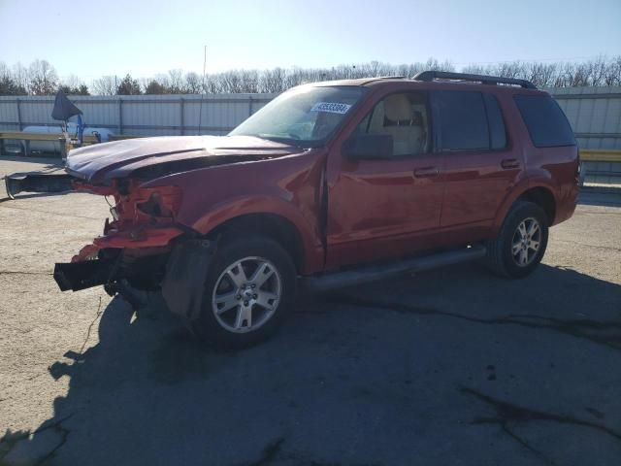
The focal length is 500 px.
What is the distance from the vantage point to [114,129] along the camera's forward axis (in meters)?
25.6

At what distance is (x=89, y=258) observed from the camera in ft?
12.7

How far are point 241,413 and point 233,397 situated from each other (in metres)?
0.18

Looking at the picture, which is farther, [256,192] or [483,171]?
[483,171]

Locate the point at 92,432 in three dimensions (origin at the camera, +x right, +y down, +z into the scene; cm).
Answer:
(-120, 110, 272)

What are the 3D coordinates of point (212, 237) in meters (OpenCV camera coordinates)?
(-0.71, 0.03, 3.60)

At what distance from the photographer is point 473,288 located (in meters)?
5.29

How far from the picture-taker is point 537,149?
5492 mm

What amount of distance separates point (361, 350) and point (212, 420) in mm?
1337

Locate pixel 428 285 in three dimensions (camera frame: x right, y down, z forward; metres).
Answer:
(1.27, 0.57, 5.34)

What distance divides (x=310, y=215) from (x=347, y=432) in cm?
170

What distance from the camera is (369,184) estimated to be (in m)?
4.15

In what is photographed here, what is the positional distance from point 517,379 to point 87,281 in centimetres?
313

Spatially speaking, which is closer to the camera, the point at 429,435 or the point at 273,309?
the point at 429,435

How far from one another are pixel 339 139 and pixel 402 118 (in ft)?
2.81

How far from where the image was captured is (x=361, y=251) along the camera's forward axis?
431cm

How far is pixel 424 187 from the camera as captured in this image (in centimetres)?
454

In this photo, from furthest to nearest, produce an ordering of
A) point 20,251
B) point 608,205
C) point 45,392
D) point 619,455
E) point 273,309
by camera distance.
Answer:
point 608,205
point 20,251
point 273,309
point 45,392
point 619,455

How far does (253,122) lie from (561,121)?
3.66m

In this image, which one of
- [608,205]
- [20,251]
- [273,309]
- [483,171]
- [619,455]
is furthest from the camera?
[608,205]

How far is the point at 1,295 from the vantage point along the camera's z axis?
4629 mm

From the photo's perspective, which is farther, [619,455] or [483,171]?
[483,171]

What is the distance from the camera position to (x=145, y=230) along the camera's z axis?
3.26 metres
